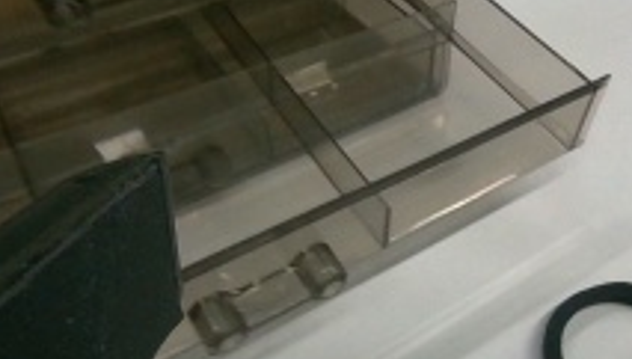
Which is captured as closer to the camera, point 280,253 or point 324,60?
point 280,253

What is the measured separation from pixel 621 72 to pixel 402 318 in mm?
166

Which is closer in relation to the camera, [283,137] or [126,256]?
[126,256]

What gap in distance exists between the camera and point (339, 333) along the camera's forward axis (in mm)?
196

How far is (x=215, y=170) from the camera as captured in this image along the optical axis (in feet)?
0.73

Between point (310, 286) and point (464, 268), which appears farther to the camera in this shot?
point (464, 268)

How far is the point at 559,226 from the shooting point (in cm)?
21.8

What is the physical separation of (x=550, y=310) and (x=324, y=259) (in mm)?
86

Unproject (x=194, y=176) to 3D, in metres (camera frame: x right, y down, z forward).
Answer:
(-0.038, -0.001, 0.221)

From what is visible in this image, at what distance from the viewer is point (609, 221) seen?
217mm

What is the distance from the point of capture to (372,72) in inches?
9.08

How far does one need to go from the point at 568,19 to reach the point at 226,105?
195mm

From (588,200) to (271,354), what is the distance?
12.4 centimetres

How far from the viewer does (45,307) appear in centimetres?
6.8

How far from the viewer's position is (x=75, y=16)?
167 mm

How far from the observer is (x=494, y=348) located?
188mm

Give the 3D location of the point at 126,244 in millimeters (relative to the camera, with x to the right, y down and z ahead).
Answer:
(-22, 8, 81)

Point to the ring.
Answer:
(624, 348)
